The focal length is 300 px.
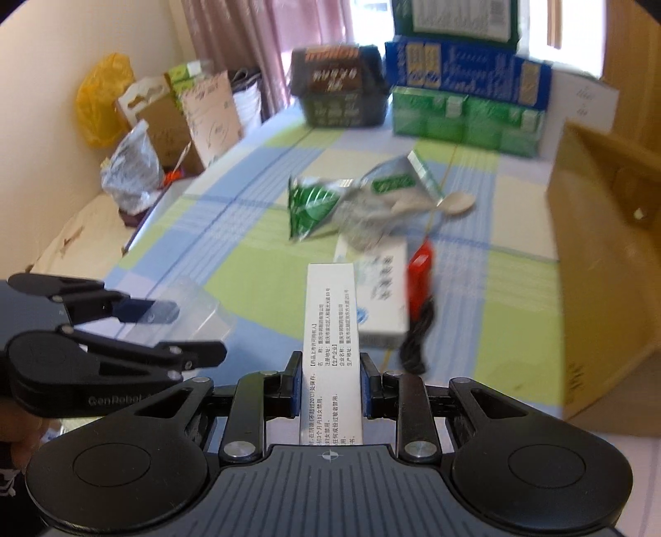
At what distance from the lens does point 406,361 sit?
235 mm

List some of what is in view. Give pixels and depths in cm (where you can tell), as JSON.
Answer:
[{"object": "wooden spoon", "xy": [454, 203], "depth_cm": 35.8}, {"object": "tray", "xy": [198, 305], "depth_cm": 20.2}, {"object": "white medicine box", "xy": [330, 326], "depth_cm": 13.3}, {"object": "black cable", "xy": [417, 338]}]

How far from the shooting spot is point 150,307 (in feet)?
0.679

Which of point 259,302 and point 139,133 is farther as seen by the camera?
point 139,133

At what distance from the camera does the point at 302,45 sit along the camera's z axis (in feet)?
3.970

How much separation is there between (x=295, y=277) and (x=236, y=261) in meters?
0.082

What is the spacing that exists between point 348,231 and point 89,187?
1627 millimetres

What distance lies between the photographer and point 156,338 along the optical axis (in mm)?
190

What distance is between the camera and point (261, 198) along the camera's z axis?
43.7cm

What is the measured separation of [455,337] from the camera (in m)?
0.256

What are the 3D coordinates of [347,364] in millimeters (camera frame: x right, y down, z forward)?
(8, 31, 122)

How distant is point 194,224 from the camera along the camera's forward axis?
42.3cm

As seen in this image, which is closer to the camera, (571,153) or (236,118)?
(571,153)

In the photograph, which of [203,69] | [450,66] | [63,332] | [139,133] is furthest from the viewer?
[203,69]

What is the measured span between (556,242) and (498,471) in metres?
0.361

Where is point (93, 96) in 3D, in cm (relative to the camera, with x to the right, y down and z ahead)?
(-105.9, -85.8, 88.9)

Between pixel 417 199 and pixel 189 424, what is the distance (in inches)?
13.94

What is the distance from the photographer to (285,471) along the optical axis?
0.051 metres
